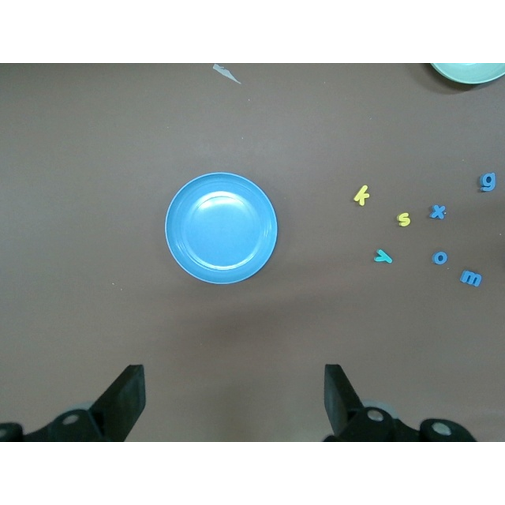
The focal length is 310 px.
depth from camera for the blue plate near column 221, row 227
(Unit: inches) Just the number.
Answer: 22.0
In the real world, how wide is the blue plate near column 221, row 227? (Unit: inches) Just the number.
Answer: 7.9
